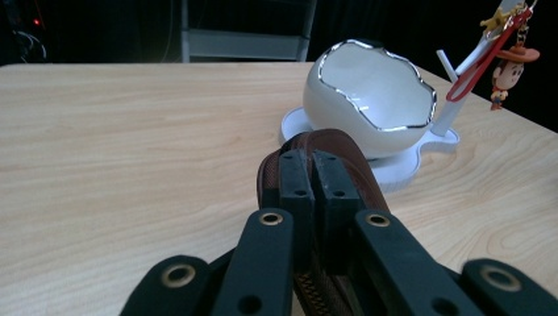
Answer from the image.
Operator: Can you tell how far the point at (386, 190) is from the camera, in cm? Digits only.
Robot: 29.2
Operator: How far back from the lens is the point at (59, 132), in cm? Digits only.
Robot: 28.9
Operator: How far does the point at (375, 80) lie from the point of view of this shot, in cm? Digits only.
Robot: 34.0
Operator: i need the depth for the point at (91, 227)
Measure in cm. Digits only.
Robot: 20.9
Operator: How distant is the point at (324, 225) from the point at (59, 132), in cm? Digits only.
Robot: 31.9
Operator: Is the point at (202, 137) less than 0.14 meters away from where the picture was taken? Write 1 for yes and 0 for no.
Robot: 0
